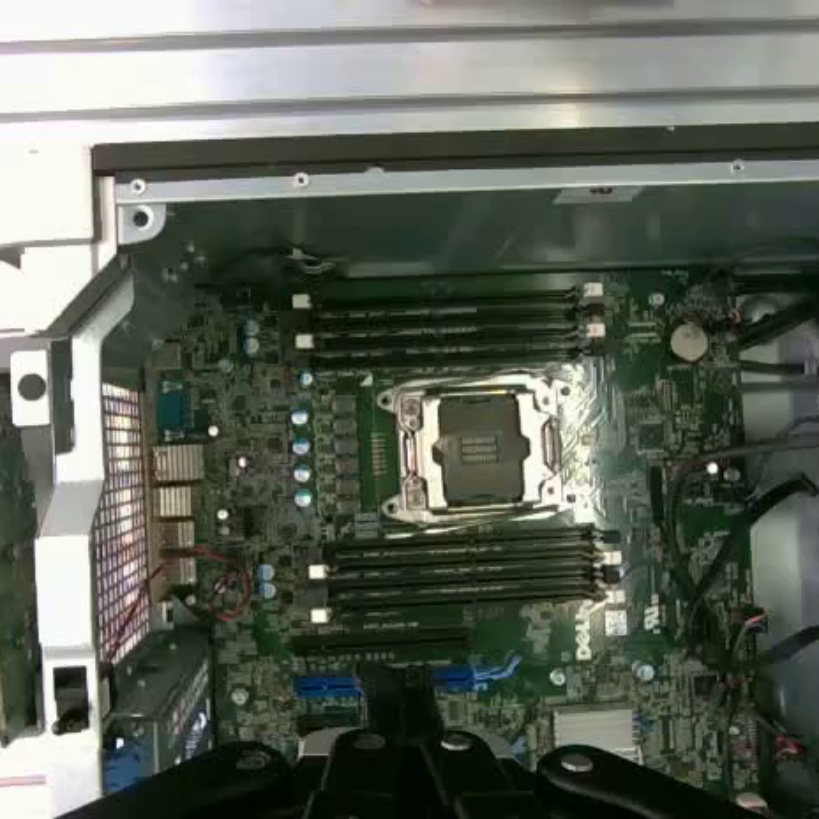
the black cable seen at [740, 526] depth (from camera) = 35.4 centimeters
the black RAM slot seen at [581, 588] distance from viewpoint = 36.0 centimeters
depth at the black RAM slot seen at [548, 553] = 36.0 centimeters
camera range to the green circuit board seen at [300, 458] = 35.9 centimeters
